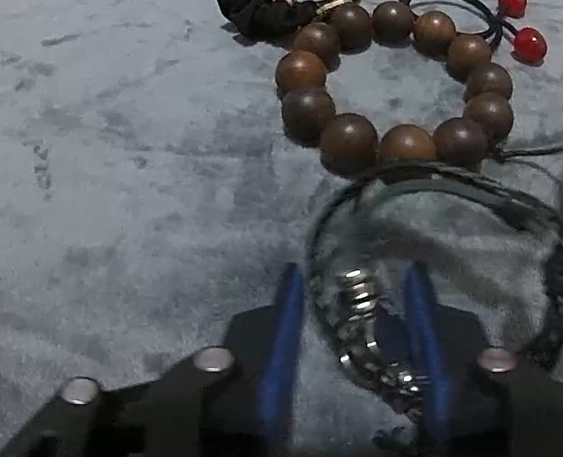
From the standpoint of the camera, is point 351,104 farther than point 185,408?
Yes

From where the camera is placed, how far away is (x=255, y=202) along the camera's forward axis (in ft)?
0.48

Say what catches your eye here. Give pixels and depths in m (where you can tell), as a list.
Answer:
- grey blanket (56, 114): 0.172 m
- dark cord bracelet (428, 240)

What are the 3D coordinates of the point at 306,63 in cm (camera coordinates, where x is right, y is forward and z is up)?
(0.8, 16.1, 6.1)

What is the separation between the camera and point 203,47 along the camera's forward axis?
7.51 inches

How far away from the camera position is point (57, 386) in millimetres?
114

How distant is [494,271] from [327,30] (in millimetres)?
116

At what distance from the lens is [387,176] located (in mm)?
140

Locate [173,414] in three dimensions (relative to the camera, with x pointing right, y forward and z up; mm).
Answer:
(-18, 68, -30)

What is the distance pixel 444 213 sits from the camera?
0.14m

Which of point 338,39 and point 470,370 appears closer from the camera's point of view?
point 470,370

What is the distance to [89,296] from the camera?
129 mm

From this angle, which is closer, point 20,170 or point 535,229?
point 535,229

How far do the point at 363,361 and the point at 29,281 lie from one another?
10.6 centimetres

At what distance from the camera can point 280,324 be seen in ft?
0.31

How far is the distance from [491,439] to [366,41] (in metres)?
0.17

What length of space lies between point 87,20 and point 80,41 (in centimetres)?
2.0

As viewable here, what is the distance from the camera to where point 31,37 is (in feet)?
0.67
